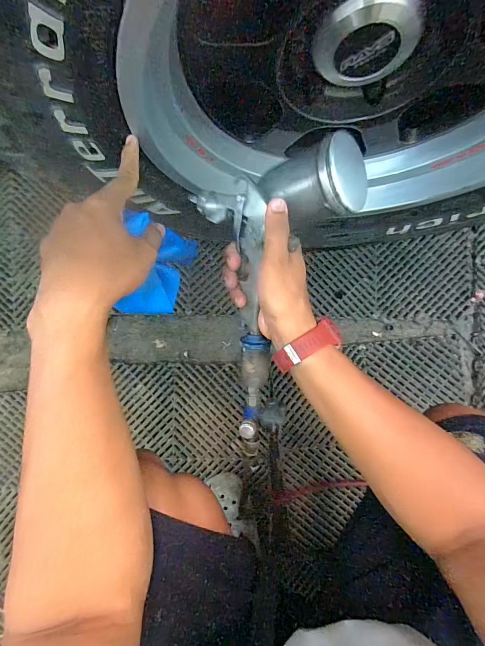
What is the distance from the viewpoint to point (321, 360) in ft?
1.06

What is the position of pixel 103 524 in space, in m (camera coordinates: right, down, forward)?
(-0.099, 0.144, 0.235)

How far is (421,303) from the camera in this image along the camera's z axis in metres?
0.71

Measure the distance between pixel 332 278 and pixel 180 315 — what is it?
0.34 m

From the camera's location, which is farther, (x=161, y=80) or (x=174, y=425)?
(x=174, y=425)

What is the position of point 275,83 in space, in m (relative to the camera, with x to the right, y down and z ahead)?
(0.038, -0.276, 0.378)

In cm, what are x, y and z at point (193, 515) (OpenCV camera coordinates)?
(-5.0, 19.7, 33.7)

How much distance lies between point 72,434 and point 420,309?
699 millimetres

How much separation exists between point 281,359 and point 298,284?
3.26 inches

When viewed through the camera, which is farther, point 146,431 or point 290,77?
point 146,431

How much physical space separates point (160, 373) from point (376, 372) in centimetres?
46.2

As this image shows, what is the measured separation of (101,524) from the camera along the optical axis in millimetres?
234

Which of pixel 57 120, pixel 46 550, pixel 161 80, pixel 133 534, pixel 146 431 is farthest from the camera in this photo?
pixel 146 431

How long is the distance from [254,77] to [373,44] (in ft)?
0.41

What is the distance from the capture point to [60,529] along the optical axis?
8.85 inches

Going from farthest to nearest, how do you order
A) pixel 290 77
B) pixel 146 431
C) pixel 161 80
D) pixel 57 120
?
1. pixel 146 431
2. pixel 290 77
3. pixel 161 80
4. pixel 57 120

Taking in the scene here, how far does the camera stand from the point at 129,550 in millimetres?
240

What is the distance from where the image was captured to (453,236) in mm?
716

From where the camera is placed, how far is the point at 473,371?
70.4 cm

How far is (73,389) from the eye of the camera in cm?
24.1

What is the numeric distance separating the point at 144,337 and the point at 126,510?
496mm

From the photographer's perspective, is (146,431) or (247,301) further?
(146,431)

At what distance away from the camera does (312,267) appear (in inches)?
27.72
